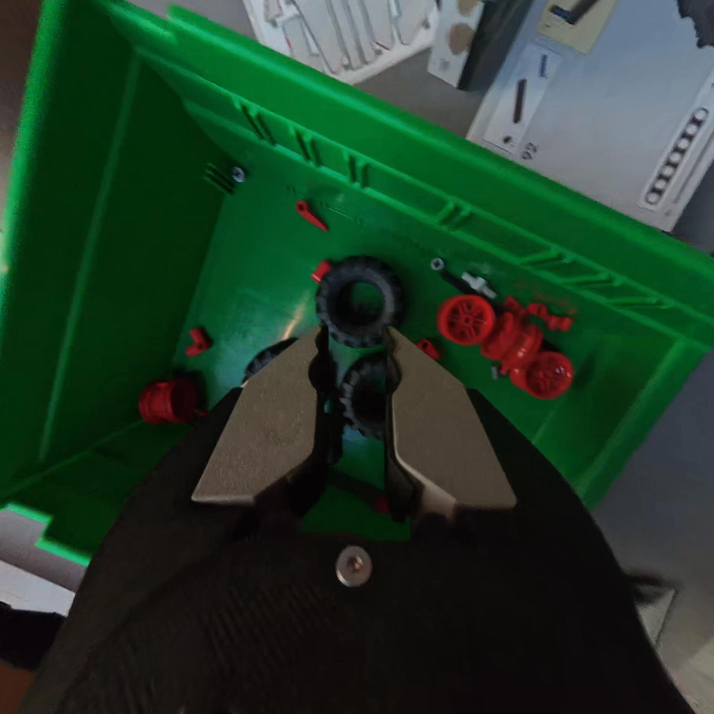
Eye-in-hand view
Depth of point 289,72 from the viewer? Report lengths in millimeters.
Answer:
93
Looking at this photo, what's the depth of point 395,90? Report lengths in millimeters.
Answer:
181
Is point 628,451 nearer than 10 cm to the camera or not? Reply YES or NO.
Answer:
NO
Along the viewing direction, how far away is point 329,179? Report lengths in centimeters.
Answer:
15.0
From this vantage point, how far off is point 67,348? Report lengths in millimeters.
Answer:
140
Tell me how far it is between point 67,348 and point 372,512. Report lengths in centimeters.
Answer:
20.8
